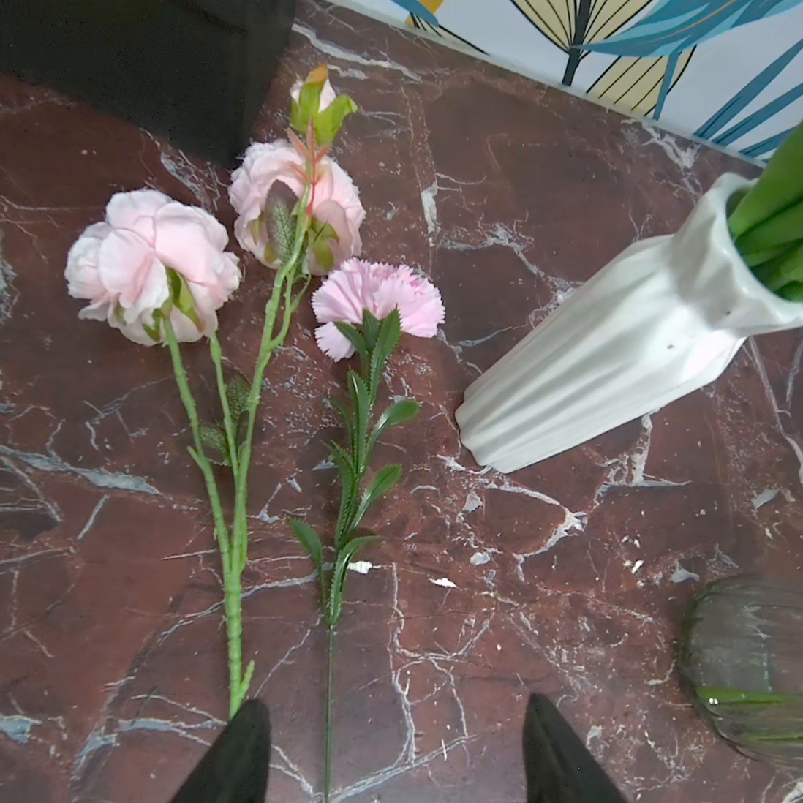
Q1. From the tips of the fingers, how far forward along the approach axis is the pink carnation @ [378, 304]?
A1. About 20.3 centimeters.

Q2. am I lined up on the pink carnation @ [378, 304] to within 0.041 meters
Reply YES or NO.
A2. YES.

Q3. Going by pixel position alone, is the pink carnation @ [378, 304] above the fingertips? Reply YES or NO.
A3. YES.

